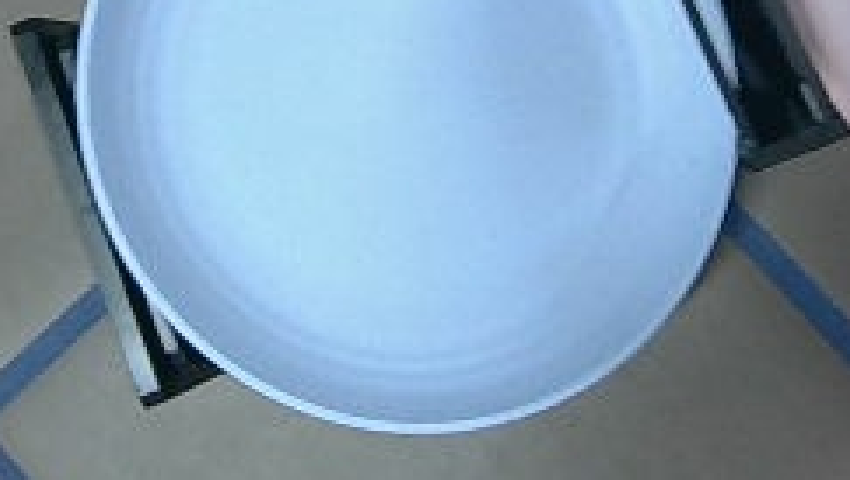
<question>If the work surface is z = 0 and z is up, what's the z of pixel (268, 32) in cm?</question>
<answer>Its height is 4.0 cm.</answer>
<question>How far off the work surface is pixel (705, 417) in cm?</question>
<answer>Its height is 0.0 cm.</answer>
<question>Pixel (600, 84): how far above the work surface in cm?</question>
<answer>Its height is 2.5 cm.</answer>
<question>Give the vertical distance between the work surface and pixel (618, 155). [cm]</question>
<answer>It's 2.7 cm up.</answer>
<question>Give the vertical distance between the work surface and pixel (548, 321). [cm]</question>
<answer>It's 3.8 cm up.</answer>
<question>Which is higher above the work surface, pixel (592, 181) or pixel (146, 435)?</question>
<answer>It's pixel (592, 181).</answer>
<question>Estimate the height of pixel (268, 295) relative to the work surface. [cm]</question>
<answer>It's 4.2 cm up.</answer>
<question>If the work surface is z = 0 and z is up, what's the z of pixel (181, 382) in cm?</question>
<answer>It's 2.1 cm up.</answer>
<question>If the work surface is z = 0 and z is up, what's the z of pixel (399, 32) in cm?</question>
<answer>It's 2.8 cm up.</answer>
